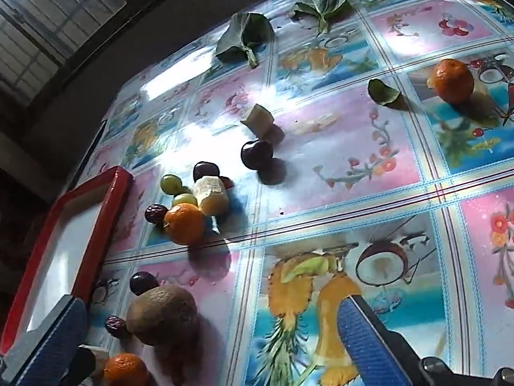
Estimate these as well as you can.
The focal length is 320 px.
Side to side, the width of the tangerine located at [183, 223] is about 3.6 centimeters.
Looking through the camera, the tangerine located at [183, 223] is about 26.6 centimeters away.
